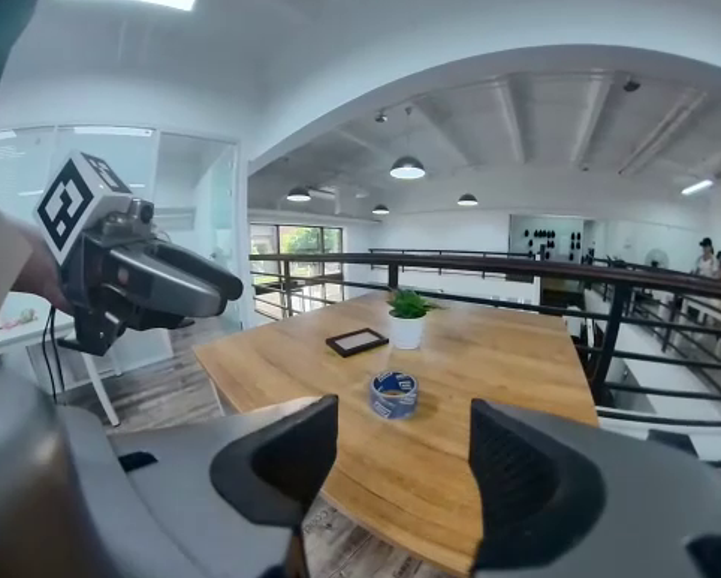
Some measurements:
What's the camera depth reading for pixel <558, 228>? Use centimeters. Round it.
Around 445 centimetres.

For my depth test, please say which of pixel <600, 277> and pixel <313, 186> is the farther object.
It would be pixel <313, 186>.

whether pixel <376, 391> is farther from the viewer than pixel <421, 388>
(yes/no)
no

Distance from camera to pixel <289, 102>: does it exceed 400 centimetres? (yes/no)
no

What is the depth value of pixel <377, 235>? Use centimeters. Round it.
I'd estimate 728 centimetres.

